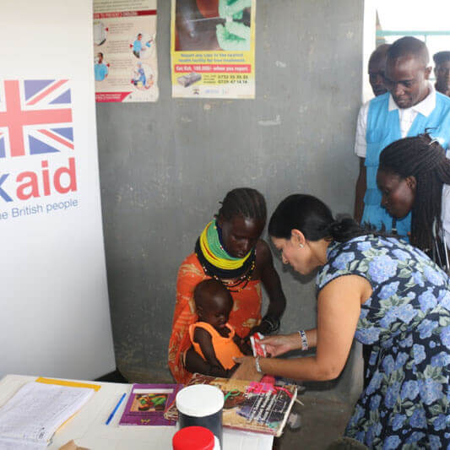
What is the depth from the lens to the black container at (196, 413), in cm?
121.4
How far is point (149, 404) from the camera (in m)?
1.634
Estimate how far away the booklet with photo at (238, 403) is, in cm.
159.4
